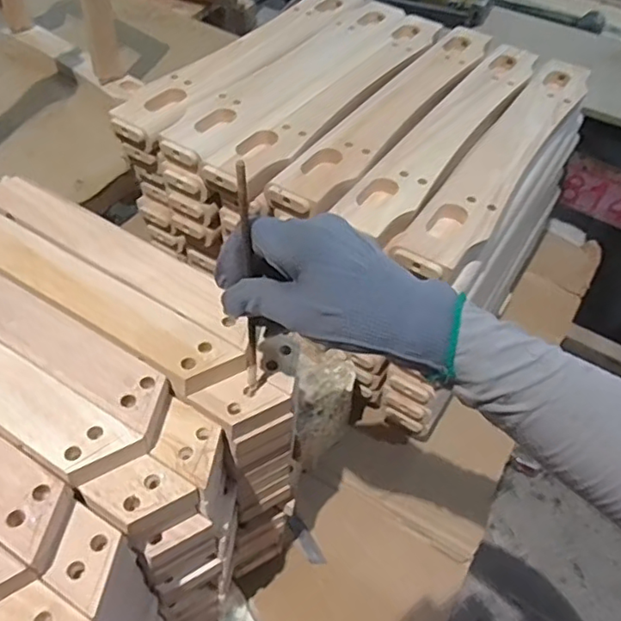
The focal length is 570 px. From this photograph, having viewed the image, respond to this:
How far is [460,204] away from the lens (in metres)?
0.59

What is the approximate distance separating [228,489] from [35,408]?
159 millimetres

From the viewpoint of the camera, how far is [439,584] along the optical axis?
634 mm

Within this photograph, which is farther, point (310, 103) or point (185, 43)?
point (185, 43)

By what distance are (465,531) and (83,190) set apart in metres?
0.74

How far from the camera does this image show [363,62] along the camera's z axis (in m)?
0.79

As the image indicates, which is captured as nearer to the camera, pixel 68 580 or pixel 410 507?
pixel 68 580

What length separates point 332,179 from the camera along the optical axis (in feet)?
1.99

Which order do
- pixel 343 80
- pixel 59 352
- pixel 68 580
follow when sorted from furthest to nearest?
1. pixel 343 80
2. pixel 59 352
3. pixel 68 580

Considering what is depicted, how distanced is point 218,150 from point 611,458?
0.49 meters

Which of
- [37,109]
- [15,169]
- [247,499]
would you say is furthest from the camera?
[37,109]

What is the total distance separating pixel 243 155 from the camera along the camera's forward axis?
25.12 inches

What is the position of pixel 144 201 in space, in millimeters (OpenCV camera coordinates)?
(-216, -142, 755)

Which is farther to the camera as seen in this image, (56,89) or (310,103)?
(56,89)

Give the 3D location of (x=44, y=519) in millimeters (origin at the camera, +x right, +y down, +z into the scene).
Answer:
(-152, 119, 325)

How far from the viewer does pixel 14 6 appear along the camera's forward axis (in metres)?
1.16

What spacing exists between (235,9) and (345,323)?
1.53 m

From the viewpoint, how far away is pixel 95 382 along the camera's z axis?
1.278ft

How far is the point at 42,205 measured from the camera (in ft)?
1.66

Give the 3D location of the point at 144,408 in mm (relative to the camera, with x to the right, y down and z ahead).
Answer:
(-109, 65, 376)

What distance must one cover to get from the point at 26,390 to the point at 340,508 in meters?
0.42

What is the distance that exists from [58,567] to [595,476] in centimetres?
30.7

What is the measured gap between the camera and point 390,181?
61.6 centimetres
